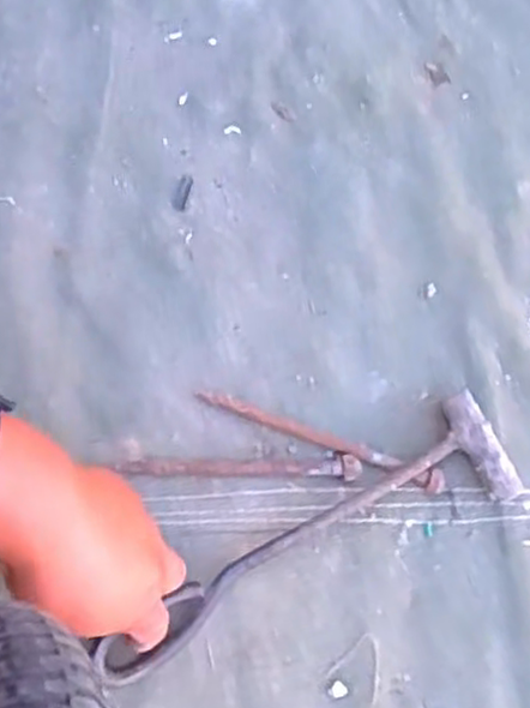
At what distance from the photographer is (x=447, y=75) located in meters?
0.650

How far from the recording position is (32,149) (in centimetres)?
60.8

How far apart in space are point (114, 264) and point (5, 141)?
5.34 inches

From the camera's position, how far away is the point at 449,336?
0.609 meters

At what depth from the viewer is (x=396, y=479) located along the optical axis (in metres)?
0.570

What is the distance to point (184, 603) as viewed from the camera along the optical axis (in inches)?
21.40

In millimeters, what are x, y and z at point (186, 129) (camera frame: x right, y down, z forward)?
(-64, -183, 633)

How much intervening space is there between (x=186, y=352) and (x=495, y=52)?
0.358 metres

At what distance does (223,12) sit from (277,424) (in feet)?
1.120

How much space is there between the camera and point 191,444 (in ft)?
1.887

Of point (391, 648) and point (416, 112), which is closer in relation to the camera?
point (391, 648)

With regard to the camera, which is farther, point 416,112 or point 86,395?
point 416,112

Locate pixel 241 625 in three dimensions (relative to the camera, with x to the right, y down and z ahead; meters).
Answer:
(-0.017, 0.169, 0.554)

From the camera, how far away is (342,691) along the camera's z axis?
0.559 m

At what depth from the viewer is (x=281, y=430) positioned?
1.913 feet

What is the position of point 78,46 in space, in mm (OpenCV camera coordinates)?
(-155, -256, 632)

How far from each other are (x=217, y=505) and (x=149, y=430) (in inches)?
2.69

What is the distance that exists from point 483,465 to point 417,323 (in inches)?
4.24

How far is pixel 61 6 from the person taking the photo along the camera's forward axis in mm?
631

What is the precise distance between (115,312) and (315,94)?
241 millimetres
